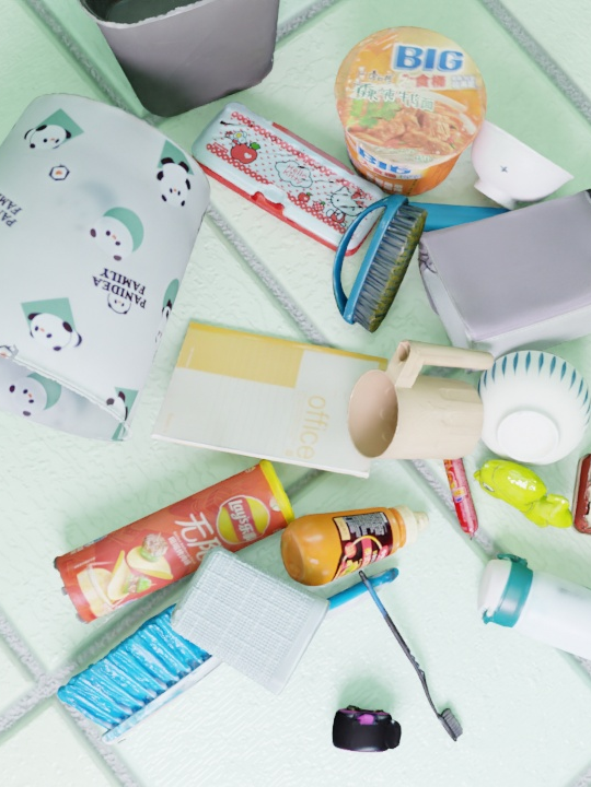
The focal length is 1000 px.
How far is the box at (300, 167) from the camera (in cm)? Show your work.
Edges: (207, 126), (355, 218)
Actual size parallel to the image plane ≈ 18.1 cm
Apparent size = √((355 - 207)² + (218 - 126)²) = 174 px
Distance from the camera = focal length · actual size / apparent size = 1000 · 18.1 / 174 = 104.0 cm
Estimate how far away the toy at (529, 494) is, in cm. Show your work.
Edges: (482, 464), (572, 523)
Actual size parallel to the image plane ≈ 10.5 cm
Apparent size = √((572 - 482)² + (523 - 464)²) = 108 px
Distance from the camera = focal length · actual size / apparent size = 1000 · 10.5 / 108 = 97.2 cm
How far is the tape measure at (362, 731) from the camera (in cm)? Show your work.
Edges: (332, 725), (401, 736)
Actual size parallel to the image plane ≈ 6.4 cm
Apparent size = √((401 - 332)² + (736 - 725)²) = 70 px
Distance from the camera = focal length · actual size / apparent size = 1000 · 6.4 / 70 = 91.4 cm
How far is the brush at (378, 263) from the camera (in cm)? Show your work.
Edges: (398, 195), (345, 321)
Actual size parallel to the image plane ≈ 13.6 cm
Apparent size = √((398 - 345)² + (321 - 195)²) = 137 px
Distance from the camera = focal length · actual size / apparent size = 1000 · 13.6 / 137 = 99.3 cm
